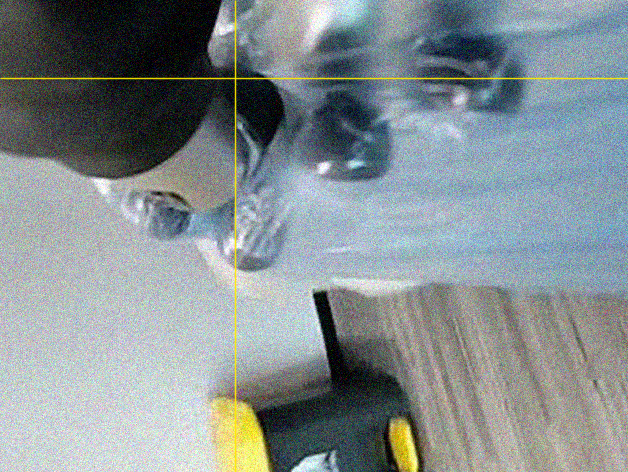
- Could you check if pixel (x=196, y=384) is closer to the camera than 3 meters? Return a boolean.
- True
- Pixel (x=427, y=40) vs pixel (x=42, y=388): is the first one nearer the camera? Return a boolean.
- True
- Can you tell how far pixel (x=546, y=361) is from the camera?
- 1.03 meters
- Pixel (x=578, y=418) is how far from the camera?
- 1.01 meters
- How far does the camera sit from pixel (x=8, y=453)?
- 1.32 meters
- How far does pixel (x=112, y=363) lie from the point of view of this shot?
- 1.46 meters
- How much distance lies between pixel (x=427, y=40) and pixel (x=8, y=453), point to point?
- 1.49 meters
